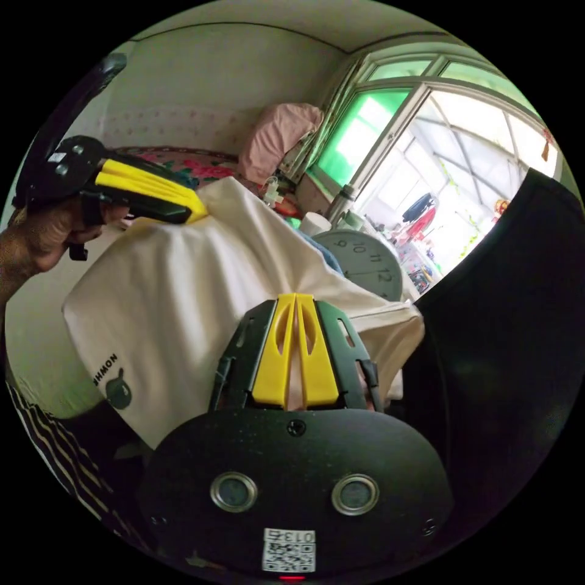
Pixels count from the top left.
For this image, is the camera closer to the surface at 278,373 or not, when compared with the surface at 381,214? -> yes
What depth does the camera see the surface at 423,212 at, in feet? Just the number. -> 6.1
How much distance lies between the surface at 423,212 and the surface at 407,178, point to point, in feet? Just the number. -> 1.8
What's the camera depth reading for the surface at 387,181, in feet? Just the number. -> 6.3
Depth ordering question: the surface at 370,214 in front of the surface at 322,378 relative to the camera? -> no
Distance of the surface at 407,178 from the lens, in feet? Just the number. -> 5.8
What's the spatial distance between the surface at 322,378 and the surface at 387,181, in feet? Just the number. -> 9.3
